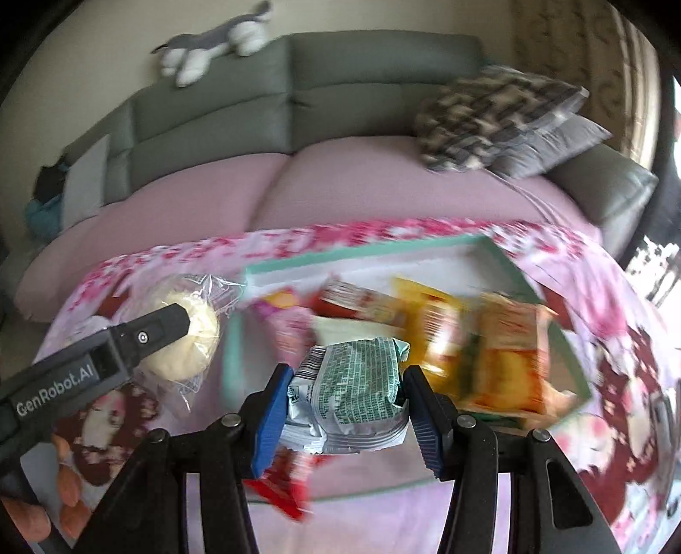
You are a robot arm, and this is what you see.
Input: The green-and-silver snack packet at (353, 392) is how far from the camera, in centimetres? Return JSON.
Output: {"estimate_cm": 10.2}
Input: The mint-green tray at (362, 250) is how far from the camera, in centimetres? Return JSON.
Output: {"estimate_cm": 28.9}
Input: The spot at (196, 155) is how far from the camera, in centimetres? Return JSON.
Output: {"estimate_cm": 81.8}
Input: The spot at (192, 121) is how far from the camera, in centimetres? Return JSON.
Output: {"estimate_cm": 80.8}
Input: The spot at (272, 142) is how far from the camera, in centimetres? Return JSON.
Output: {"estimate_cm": 84.5}
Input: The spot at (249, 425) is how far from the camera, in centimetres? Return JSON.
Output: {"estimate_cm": 7.1}
